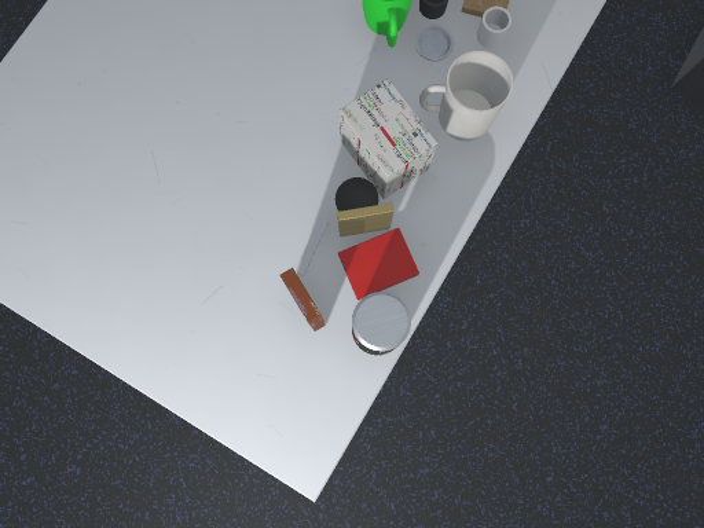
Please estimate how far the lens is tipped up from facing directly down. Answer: About 11 deg
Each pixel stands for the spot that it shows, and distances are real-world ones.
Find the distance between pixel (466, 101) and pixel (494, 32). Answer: About 4 in
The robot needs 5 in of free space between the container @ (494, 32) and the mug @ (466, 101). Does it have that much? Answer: No
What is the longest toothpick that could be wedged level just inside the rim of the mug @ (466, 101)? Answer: About 3 in
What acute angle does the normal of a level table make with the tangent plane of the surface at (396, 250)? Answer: About 90 deg
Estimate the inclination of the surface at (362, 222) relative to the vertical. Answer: About 1 deg
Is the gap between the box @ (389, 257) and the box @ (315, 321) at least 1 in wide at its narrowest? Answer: Yes
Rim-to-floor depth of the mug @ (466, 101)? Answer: About 4 in
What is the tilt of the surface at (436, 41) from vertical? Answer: About 89 deg
